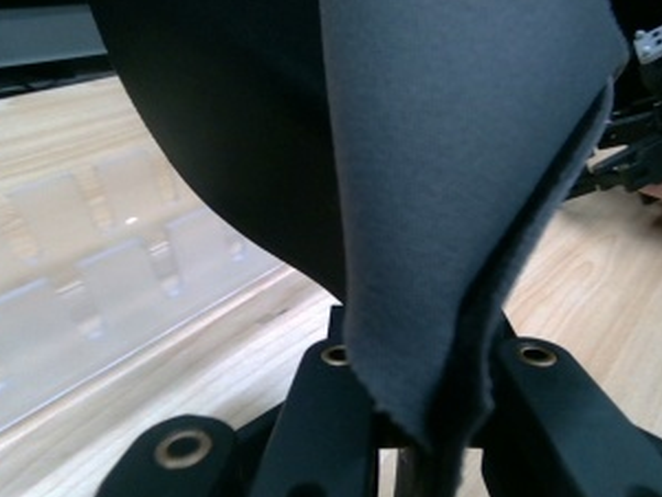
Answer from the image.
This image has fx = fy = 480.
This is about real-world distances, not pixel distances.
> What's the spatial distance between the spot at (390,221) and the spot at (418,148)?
0.010m
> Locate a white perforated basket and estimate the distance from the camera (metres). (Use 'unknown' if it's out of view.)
unknown
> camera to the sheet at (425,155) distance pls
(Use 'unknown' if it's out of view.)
0.062m
